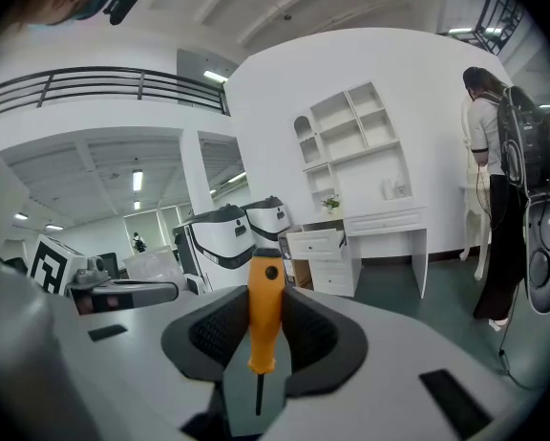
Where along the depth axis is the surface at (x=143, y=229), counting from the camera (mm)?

4433 mm.

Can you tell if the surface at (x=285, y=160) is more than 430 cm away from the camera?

no

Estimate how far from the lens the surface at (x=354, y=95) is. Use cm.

107.5 cm, roughly.

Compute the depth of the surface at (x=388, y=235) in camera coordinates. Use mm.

About 1383 mm.

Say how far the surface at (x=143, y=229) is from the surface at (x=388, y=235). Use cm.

Around 708.3 cm.

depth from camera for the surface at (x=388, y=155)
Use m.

It's 1.184 m away.

